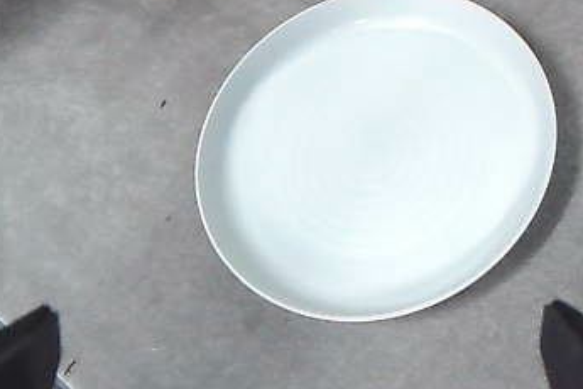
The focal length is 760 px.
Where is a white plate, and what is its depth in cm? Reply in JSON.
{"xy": [379, 139], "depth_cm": 39.5}
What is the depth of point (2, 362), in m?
0.102
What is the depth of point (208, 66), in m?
0.461
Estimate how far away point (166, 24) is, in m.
0.490
